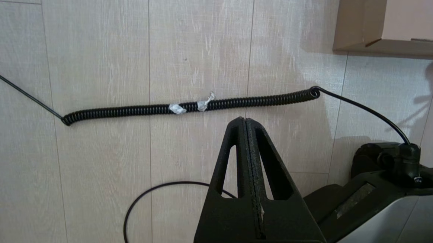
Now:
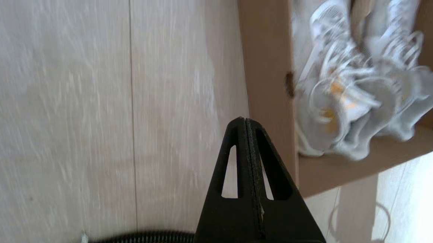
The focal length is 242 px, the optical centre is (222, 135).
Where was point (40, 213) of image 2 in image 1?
[200, 68]
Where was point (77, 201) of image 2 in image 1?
[223, 65]
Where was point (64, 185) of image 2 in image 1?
[218, 51]
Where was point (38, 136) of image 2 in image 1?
[213, 12]
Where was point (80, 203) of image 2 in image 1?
[224, 67]
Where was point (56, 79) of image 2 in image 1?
out of view
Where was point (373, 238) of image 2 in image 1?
out of view
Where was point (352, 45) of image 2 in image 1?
out of view
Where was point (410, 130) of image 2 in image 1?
out of view
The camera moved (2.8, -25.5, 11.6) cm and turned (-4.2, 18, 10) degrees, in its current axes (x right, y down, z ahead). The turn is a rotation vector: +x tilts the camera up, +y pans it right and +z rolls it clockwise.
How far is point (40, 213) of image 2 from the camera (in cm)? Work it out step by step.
Same point in image 1: (200, 68)
Lens distortion: small
Corrected for the turn = (200, 68) rotated by (4.2, -18, -10) degrees = (102, 54)
Disparity in y = 54 − 213 = -159 px
Pixels from centre = 54 − 135 = -81 px
Depth = (focal length × move down − pixels from centre × move ahead) / disparity = (242 × (-25.5) − (-81) × 11.6) / (-159) = (-6171 − (-939.6)) / (-159) = -5231.4 / (-159) = 32.9 cm
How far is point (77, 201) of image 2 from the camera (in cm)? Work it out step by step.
Same point in image 1: (223, 65)
Lens distortion: small
Corrected for the turn = (223, 65) rotated by (4.2, -18, -10) degrees = (129, 48)
Disparity in y = 48 − 201 = -153 px
Pixels from centre = 48 − 135 = -87 px
Depth = (focal length × move down − pixels from centre × move ahead) / disparity = (242 × (-25.5) − (-87) × 11.6) / (-153) = (-6171 − (-1009.2)) / (-153) = -5161.8 / (-153) = 33.7 cm
